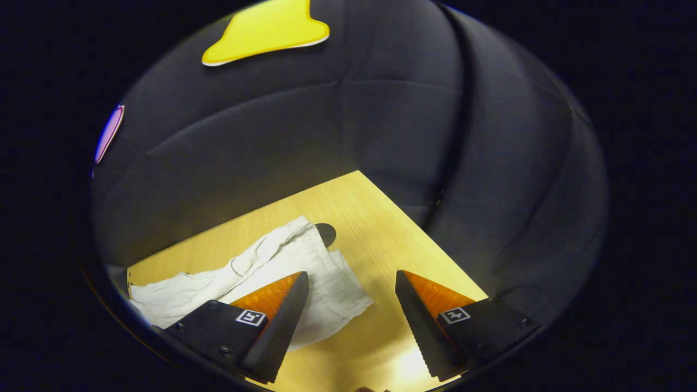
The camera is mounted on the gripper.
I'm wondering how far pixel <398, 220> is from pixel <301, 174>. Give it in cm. Roughly 20.5 cm.
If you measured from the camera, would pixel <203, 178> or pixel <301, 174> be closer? I'd say pixel <203, 178>.
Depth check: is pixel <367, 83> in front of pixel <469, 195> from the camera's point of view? Yes.
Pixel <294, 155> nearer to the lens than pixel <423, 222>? Yes.
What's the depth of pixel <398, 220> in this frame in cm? That's 27.5 cm.
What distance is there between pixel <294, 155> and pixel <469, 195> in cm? ~44.1 cm
